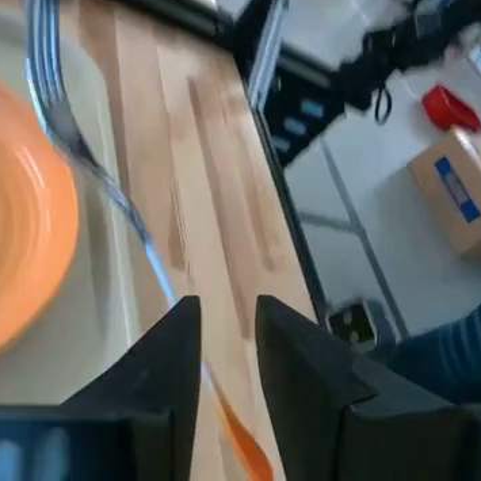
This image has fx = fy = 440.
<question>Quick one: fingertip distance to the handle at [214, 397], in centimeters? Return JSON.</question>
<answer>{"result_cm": 22.5}</answer>
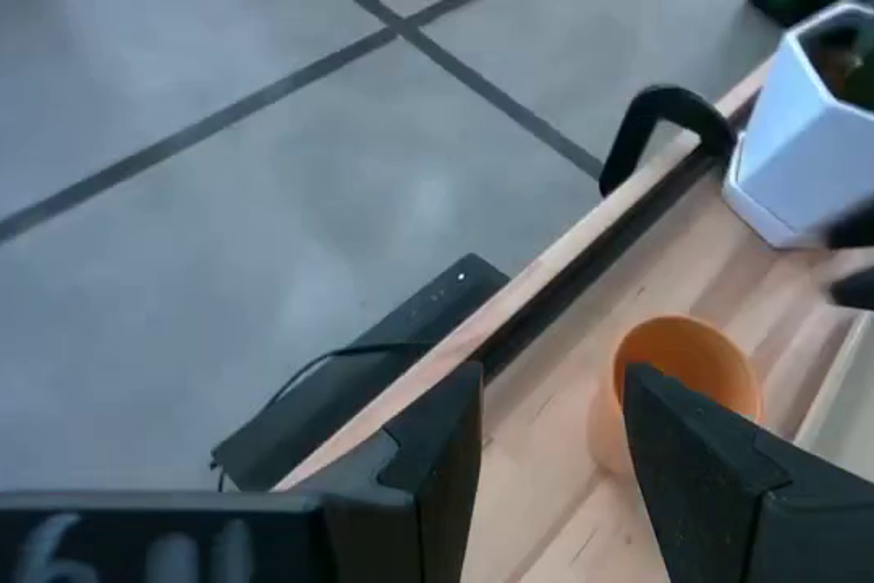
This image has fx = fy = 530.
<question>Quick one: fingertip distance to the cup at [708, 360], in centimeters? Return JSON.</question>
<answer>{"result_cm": 19.5}</answer>
